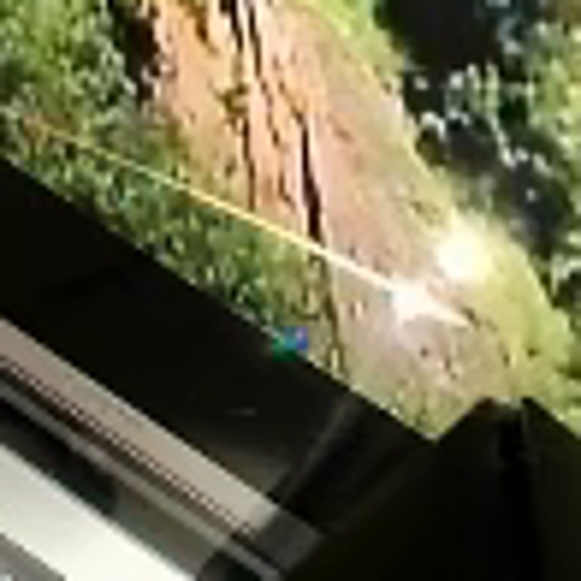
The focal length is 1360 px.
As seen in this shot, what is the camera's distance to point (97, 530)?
0.985 feet

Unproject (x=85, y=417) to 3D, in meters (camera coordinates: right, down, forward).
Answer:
(-0.043, 0.027, 0.289)

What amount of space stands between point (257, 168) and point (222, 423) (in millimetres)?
56

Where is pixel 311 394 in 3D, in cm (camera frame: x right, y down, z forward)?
(0.4, 2.0, 26.5)

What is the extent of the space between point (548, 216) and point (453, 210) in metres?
0.017

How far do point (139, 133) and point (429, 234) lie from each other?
59mm

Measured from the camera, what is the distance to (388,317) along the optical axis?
0.253 meters

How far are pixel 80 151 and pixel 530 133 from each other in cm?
8.8

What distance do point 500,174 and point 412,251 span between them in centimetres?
2.3

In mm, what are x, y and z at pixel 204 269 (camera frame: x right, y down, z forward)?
(-17, -4, 264)

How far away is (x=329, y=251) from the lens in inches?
9.95

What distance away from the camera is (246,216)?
0.256 m

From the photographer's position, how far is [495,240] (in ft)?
0.787

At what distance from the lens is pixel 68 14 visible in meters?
0.253

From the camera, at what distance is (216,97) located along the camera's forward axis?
0.816ft

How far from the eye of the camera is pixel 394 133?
23.9cm

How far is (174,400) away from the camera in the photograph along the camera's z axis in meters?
0.279

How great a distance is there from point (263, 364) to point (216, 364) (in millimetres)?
10
